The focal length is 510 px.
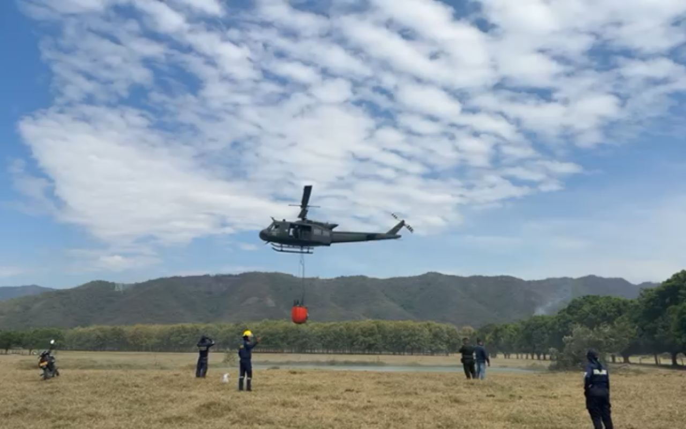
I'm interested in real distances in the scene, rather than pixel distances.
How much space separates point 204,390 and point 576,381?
2219 centimetres

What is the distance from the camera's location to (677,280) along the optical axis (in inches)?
2921

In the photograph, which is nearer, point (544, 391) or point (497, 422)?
point (497, 422)

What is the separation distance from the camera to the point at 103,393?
21.4m

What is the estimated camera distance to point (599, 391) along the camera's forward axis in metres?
14.3

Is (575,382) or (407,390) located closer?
(407,390)

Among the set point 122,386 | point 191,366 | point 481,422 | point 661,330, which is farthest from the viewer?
point 661,330

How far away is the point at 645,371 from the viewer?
47312mm

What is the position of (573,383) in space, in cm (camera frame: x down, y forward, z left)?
(995, 2994, -1363)

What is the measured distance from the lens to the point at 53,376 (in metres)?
27.7

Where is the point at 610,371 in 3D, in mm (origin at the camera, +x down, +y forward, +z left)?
(13490, 43625, -22991)

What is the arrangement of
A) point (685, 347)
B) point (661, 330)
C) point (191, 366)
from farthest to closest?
point (661, 330), point (685, 347), point (191, 366)

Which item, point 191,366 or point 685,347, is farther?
point 685,347

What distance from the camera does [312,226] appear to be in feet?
113

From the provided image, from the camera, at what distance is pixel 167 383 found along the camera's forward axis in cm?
2497

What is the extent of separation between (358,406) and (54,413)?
34.0 ft

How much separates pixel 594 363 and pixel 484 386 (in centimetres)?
1095

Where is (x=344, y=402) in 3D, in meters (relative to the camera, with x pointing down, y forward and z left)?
(7.26, 19.59, -0.05)

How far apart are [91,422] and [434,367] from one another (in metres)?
60.2

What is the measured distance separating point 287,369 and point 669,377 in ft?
88.9

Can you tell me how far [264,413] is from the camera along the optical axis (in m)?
17.1

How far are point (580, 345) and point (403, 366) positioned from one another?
93.8 ft

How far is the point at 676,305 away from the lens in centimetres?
7275
